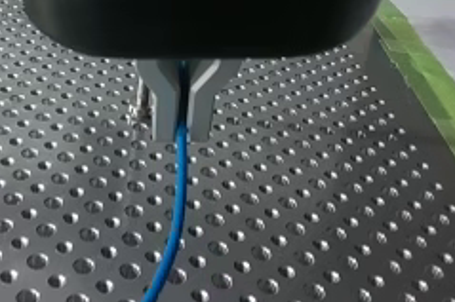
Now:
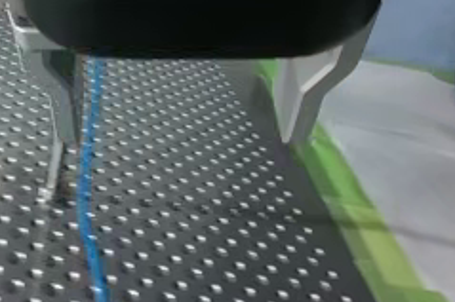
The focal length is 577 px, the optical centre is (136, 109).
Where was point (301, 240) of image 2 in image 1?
[403, 155]
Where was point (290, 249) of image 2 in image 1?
[390, 163]
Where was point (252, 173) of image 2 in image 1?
[351, 98]
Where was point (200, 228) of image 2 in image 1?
[291, 143]
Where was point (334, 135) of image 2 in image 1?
[447, 68]
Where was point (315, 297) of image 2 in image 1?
[416, 204]
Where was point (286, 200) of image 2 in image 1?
[388, 121]
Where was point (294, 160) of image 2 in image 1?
[400, 88]
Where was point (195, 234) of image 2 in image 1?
[284, 147]
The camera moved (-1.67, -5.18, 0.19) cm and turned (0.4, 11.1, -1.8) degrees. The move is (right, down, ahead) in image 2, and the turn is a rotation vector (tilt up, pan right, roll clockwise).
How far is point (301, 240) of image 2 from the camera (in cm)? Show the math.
Match in image 1: (403, 155)
Lens distortion: small
Corrected for the turn = (403, 155) rotated by (-0.4, -11.1, 1.8) degrees = (276, 162)
Parallax in y = 162 − 240 = -78 px
Pixels from centre = 162 − 109 = 53 px
Depth = (focal length × move down − pixels from centre × move ahead) / parallax = (577 × (-5.18) − 53 × 0.19) / (-78) = (-2988.86 − 10.07) / (-78) = -2998.93 / (-78) = 38.4 cm
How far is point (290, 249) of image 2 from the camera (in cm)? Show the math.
Match in image 1: (390, 163)
Lens distortion: small
Corrected for the turn = (390, 163) rotated by (-0.4, -11.1, 1.8) degrees = (264, 169)
Parallax in y = 169 − 249 = -80 px
Pixels from centre = 169 − 109 = 60 px
Depth = (focal length × move down − pixels from centre × move ahead) / parallax = (577 × (-5.18) − 60 × 0.19) / (-80) = (-2988.86 − 11.4) / (-80) = -3000.26 / (-80) = 37.5 cm
